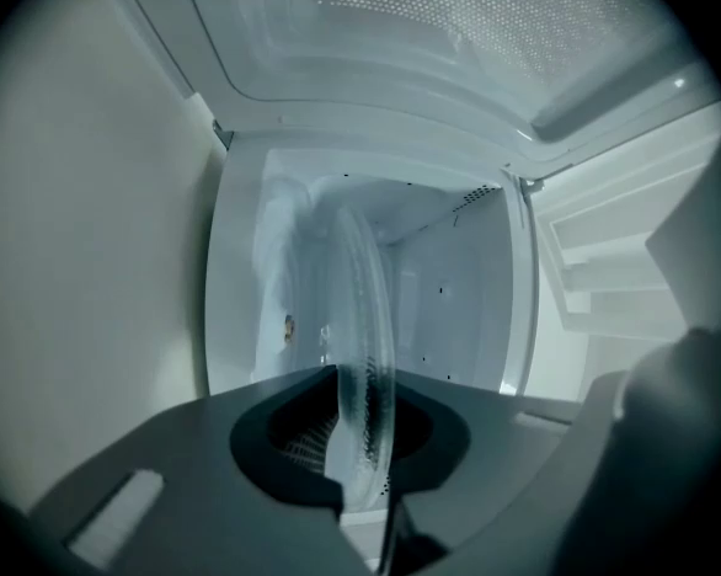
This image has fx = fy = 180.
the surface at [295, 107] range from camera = 0.065 m
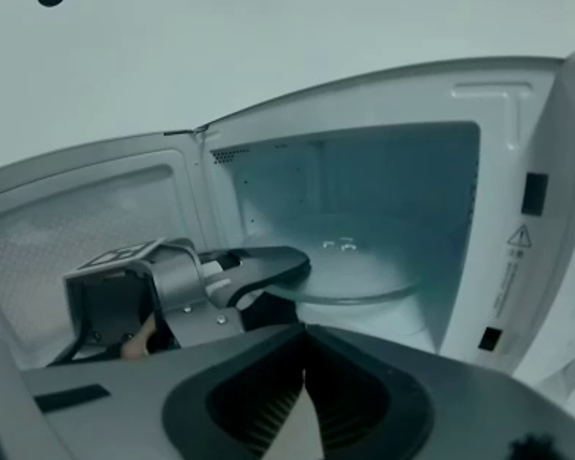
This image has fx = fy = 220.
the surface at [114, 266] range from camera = 0.130 m
